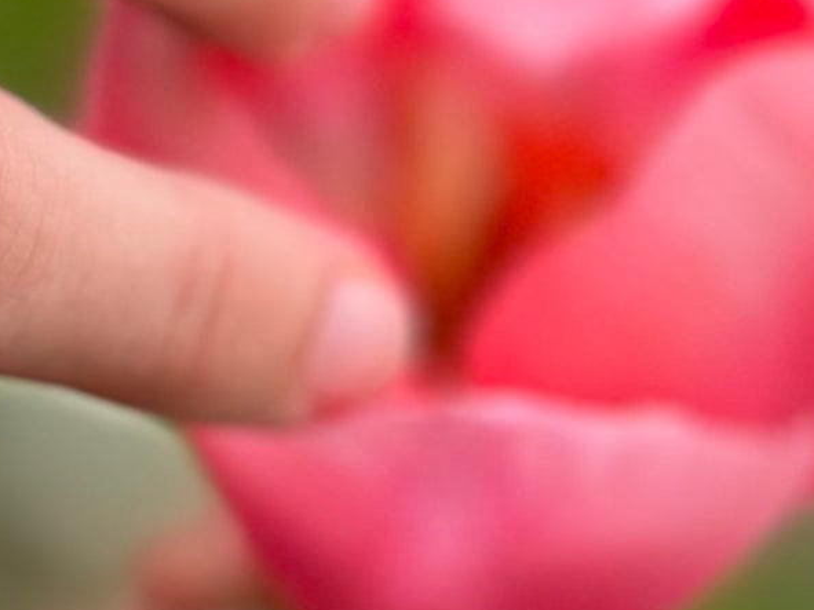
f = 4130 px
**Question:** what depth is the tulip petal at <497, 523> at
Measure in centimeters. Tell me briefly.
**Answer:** 26.0 cm or so.

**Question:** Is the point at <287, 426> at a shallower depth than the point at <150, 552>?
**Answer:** Yes.

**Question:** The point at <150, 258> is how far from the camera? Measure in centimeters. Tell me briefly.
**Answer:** I'd estimate 26.1 cm.

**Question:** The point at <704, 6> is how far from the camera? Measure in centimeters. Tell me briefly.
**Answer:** Roughly 27.3 cm.

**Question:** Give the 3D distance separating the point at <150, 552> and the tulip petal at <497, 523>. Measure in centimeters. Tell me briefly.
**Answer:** Estimated: 6.7 cm.

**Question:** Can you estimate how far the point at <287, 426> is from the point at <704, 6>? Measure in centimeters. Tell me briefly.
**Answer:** About 3.9 cm.

